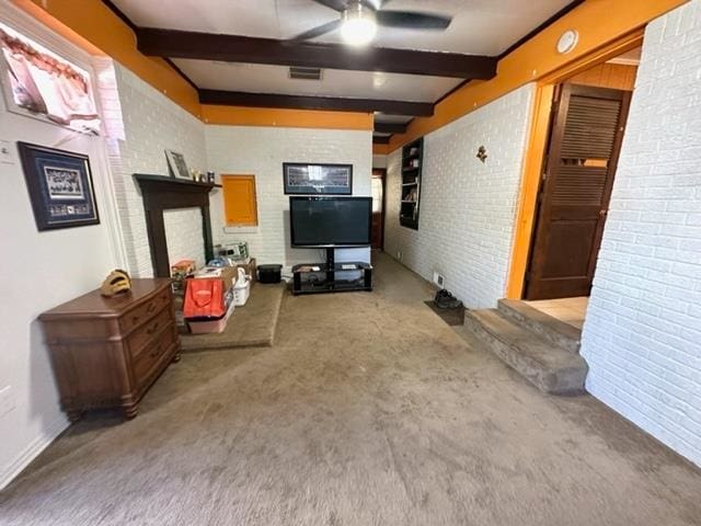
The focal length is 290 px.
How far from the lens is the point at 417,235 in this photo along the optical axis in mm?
5105

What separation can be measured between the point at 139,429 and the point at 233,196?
11.2ft

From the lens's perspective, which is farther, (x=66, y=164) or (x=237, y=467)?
(x=66, y=164)

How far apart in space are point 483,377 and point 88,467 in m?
2.47

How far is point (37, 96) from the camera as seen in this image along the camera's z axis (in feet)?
5.18

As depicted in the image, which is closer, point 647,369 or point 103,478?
point 103,478

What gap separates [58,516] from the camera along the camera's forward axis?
123 cm

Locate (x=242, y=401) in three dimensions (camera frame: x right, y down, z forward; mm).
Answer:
(-722, 927, 1932)

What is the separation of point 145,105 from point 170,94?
24.9 inches

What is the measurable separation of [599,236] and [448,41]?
2.39 m

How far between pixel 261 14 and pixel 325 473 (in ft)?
10.1

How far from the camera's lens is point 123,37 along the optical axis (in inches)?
87.6

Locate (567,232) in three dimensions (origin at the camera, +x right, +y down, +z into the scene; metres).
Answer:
(2.13, -0.29, 2.82)

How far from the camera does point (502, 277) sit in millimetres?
2922

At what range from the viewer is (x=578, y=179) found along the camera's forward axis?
2730 millimetres

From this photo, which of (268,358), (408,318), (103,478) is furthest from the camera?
(408,318)

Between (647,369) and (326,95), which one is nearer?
(647,369)

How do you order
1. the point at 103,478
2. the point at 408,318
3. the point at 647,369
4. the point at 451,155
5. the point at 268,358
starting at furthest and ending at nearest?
the point at 451,155
the point at 408,318
the point at 268,358
the point at 647,369
the point at 103,478

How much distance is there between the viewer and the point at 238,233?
450cm

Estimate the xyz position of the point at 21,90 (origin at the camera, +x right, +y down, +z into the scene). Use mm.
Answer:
(-1704, -893, 1495)

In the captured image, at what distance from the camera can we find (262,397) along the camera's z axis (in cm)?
198

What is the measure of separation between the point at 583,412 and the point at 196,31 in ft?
13.4

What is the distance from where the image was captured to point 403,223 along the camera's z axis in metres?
5.81
